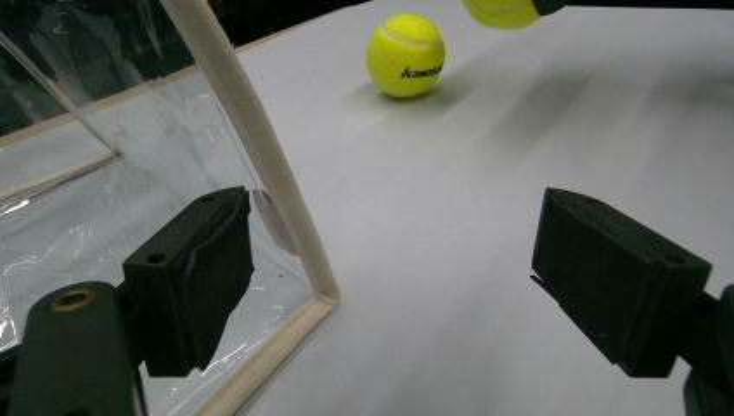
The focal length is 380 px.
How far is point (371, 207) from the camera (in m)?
0.226
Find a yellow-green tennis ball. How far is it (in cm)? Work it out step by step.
Position in the image: (405, 51)
Edge pixels: (366, 55), (444, 55)
Apparent span = 444 - 366 = 78 px
Real span ~ 6.3 cm
Depth = focal length * real span / apparent span = 380 * 6.3 / 78 = 30.7 cm
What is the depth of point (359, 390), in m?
0.144
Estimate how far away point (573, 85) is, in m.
0.329
